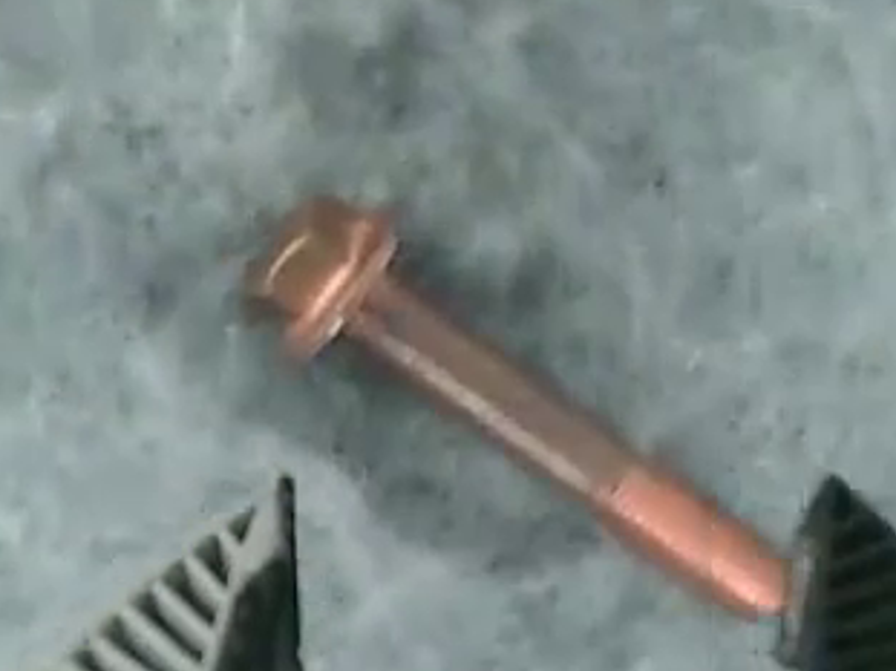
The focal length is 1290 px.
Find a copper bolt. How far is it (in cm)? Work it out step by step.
Location: (491, 404)
Endpoints: (279, 231), (715, 603)
Apparent size = sqrt((715 - 279)**2 + (603 - 231)**2) = 573 px
True size ~ 6.2 cm
Distance = focal length * true size / apparent size = 1290 * 6.2 / 573 = 14.0 cm
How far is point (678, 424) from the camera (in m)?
0.14
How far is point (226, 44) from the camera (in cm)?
13.1
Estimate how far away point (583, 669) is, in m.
0.14
